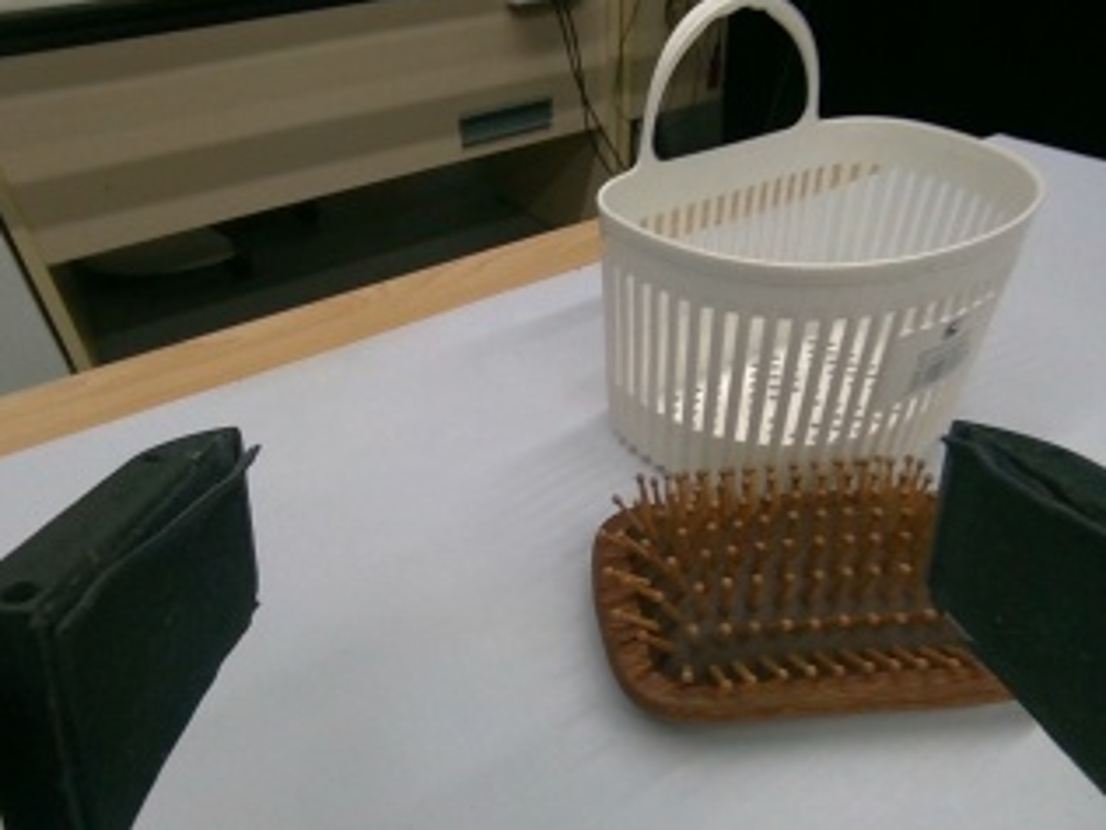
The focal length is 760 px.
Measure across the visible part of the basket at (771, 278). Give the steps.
Physical size ≈ 14.2 cm
Edges: (605, 182), (977, 345)
Apparent size = √((977 - 605)² + (345 - 182)²) = 406 px
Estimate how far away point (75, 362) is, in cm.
131.9
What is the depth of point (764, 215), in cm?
33.2
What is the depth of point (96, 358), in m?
1.450
